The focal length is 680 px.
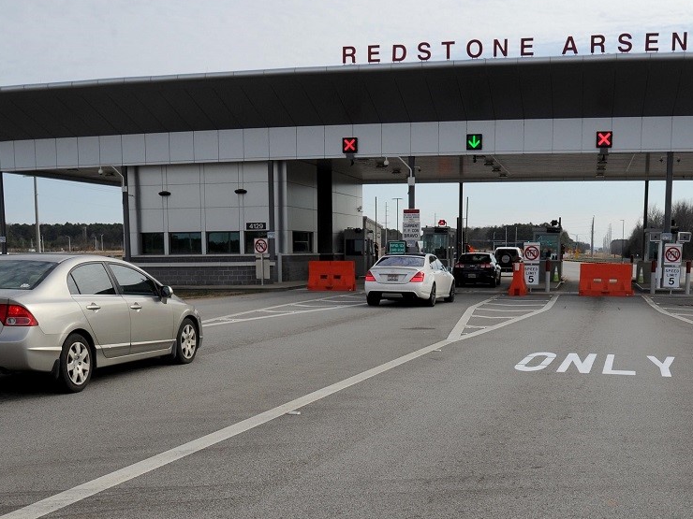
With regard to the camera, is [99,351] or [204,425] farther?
[99,351]

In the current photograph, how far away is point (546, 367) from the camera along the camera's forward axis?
9.12 m

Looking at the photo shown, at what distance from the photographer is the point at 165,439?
5.62 meters

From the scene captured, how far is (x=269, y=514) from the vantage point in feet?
13.3

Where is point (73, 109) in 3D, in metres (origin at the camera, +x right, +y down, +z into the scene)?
(-12.08, -6.63, 30.17)

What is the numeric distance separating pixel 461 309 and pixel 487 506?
14533 mm

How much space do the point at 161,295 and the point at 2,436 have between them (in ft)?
11.3

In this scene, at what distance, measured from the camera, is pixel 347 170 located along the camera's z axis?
37448mm

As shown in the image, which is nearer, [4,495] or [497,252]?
[4,495]

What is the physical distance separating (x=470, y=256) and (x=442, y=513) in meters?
26.5

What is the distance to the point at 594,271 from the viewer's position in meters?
24.8

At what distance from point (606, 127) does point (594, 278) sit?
20.7 feet

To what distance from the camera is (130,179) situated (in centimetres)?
3230

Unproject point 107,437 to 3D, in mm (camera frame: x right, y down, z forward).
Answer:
(-1998, 1486, 5707)

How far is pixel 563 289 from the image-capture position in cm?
2815

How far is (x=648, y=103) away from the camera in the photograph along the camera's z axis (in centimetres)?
2573

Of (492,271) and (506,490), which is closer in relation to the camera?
(506,490)

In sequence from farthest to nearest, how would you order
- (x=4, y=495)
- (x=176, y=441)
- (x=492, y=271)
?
(x=492, y=271) > (x=176, y=441) > (x=4, y=495)

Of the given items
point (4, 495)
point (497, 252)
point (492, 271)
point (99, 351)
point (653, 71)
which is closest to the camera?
point (4, 495)

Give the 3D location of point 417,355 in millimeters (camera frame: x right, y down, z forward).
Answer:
(1055, 1437, 10102)

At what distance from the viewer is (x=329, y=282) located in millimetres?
27081

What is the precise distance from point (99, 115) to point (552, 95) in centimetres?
1952

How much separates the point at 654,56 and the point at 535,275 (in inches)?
347
